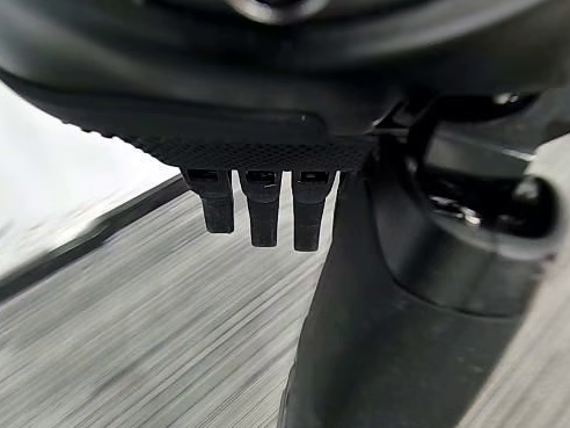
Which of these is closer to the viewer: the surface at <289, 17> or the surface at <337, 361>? the surface at <289, 17>
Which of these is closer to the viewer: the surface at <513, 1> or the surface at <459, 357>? the surface at <513, 1>
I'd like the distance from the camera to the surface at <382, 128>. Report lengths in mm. It's 61mm away.
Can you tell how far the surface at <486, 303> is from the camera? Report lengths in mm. Depth: 61mm.
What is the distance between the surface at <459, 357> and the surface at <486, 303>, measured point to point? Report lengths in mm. 14mm or so.
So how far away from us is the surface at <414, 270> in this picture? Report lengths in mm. The depth is 61mm.
